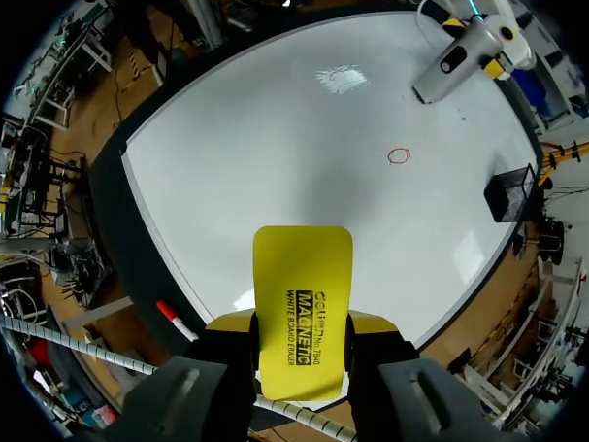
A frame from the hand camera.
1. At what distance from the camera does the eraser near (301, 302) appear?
Roughly 3.6 inches.
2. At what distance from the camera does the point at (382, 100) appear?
Roughly 10.1 inches.
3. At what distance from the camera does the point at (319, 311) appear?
Roughly 3.6 inches.
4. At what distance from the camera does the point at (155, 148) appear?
Roughly 10.4 inches.
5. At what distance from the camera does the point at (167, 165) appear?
Roughly 10.3 inches.
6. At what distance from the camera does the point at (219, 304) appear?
Roughly 9.9 inches.
